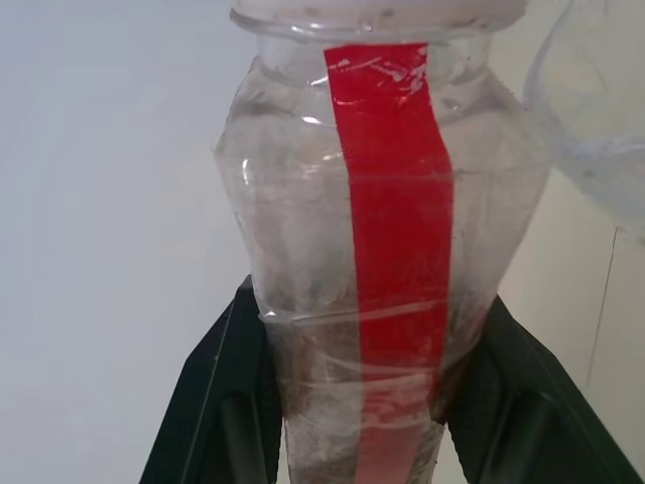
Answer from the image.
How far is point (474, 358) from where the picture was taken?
About 6.6 cm.

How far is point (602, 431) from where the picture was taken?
About 6.1 cm.

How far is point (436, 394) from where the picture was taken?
About 6.7 cm.

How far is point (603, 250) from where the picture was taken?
About 24.6 cm.

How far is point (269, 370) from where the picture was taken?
About 6.5 cm.

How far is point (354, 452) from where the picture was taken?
About 7.2 cm.

